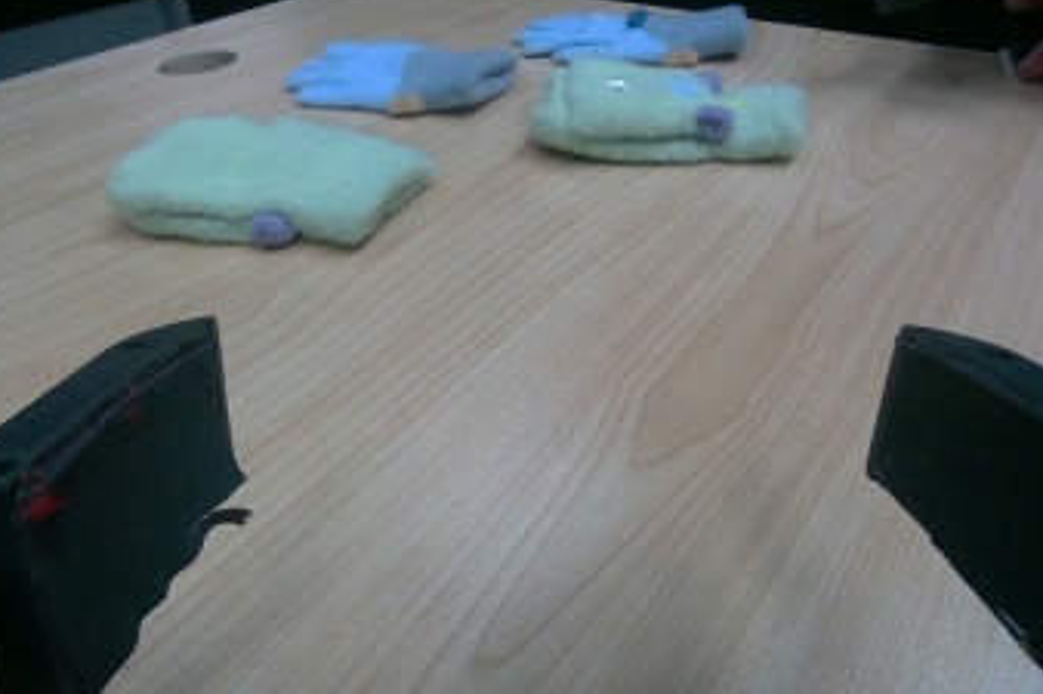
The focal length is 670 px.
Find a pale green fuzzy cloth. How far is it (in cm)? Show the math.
Location: (229, 168)
Edges: (112, 176), (427, 184)
Span in the image = √((427 − 112)² + (184 − 176)²) = 315 px
Actual span ≈ 11.8 cm
Distance = focal length × actual span ÷ span in the image = 670 × 11.8 ÷ 315 = 25.1 cm
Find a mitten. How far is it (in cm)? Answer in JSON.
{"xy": [408, 78], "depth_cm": 35.0}
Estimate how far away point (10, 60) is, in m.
1.447
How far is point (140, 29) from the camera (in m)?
1.580
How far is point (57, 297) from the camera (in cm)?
22.8
